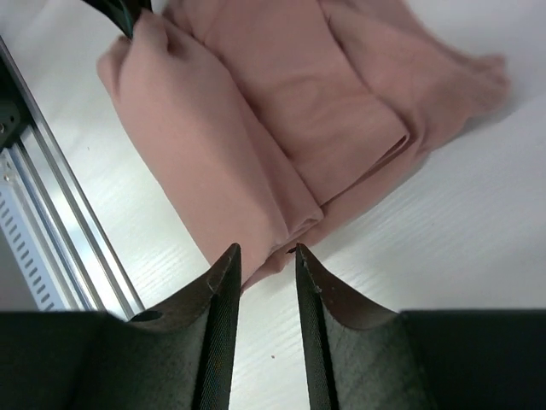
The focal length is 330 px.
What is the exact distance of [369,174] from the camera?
0.724ft

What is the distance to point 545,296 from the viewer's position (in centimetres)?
18.8

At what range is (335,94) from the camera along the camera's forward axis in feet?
0.738

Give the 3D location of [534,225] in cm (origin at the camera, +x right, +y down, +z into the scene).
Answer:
(15.1, 1.1, 18.9)

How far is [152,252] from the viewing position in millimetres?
299

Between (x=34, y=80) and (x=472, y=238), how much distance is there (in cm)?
43.2

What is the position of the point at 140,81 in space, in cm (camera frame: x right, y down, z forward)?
(-9.0, -8.6, 22.8)

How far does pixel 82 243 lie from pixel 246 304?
0.612ft

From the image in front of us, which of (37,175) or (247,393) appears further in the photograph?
(37,175)

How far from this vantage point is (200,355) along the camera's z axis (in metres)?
0.063

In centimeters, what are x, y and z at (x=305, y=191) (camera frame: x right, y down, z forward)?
(2.3, -0.9, 22.5)

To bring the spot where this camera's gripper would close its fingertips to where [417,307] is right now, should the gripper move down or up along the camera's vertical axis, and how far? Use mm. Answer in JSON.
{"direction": "down", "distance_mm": 45}

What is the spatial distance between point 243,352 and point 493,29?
0.912ft

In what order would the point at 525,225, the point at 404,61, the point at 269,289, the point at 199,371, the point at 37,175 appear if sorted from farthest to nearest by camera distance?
1. the point at 37,175
2. the point at 269,289
3. the point at 404,61
4. the point at 525,225
5. the point at 199,371

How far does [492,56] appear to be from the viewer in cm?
19.2

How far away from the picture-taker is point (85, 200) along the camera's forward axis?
33.0cm

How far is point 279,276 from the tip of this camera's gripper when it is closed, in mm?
108

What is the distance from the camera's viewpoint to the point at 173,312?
7.8 centimetres

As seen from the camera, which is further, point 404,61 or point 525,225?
point 404,61

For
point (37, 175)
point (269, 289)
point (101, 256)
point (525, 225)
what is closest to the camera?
point (525, 225)

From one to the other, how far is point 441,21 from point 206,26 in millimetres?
165

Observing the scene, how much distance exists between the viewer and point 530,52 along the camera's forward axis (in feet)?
0.609

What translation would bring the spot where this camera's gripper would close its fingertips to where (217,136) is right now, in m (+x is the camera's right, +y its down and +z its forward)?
(-0.032, -0.064, 0.061)

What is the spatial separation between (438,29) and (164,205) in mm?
241

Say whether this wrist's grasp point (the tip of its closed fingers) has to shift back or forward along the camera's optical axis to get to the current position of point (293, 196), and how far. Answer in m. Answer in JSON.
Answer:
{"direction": "forward", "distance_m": 0.071}

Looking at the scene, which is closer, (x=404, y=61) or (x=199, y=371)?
(x=199, y=371)

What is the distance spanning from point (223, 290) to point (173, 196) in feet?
0.490
